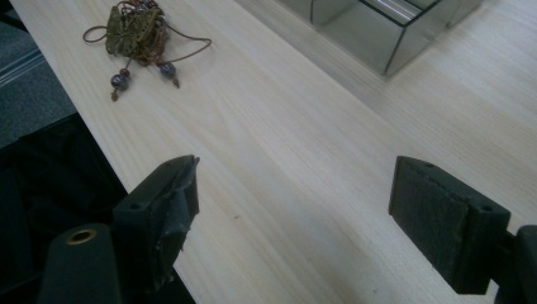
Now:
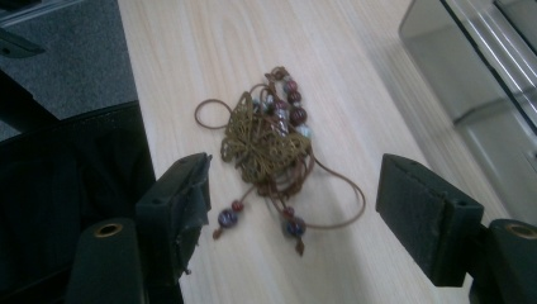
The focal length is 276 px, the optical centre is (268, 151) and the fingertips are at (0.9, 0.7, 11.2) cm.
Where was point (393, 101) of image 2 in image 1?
out of view
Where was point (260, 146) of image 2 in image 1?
[129, 29]
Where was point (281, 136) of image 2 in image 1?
[139, 14]
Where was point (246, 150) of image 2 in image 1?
[121, 37]
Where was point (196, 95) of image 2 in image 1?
[82, 27]
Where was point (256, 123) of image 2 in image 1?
[124, 19]
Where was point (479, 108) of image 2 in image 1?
out of view
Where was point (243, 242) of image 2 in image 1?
[137, 97]
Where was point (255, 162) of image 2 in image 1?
[128, 40]
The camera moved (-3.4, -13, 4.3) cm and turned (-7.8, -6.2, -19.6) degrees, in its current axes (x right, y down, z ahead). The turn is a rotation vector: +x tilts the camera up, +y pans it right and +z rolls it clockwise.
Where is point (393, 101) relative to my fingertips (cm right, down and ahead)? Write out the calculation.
In image 1: out of view, so can't triangulate
Depth: about 15.4 cm
Right of the camera = (x - centre x) * depth / focal length = (393 - 268) * 15.4 / 276 = 7.0 cm
Down from the camera = (y - centre y) * depth / focal length = (101 - 151) * 15.4 / 276 = -2.8 cm
Offset = (right, down, depth) - fingertips = (7.0, -2.8, 15.4) - (0.9, 0.7, 11.2) = (6.1, -3.5, 4.2) cm
Between the fingers? no
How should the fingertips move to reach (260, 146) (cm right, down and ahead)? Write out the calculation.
In image 1: (129, 29)
Lens distortion: small
With the camera's turn undone = (129, 29) rotated by (7.8, 6.2, 19.6) degrees = (211, -50)
Disparity in y = -50 - 146 = -196 px
Pixels from centre = -50 - 151 = -201 px
Depth = (focal length * move down - pixels from centre * move ahead) / disparity = (276 * (-13) - (-201) * 4.3) / (-196) = (-3588 - (-864.3)) / (-196) = -2723.7 / (-196) = 13.9 cm
Right of the camera = (x - centre x) * depth / focal length = (260 - 268) * 13.9 / 276 = -0.4 cm
Down from the camera = (y - centre y) * depth / focal length = (146 - 151) * 13.9 / 276 = -0.3 cm
Offset = (right, down, depth) - fingertips = (-0.4, -0.3, 13.9) - (0.9, 0.7, 11.2) = (-1.3, -1.0, 2.7) cm
Between the fingers? no
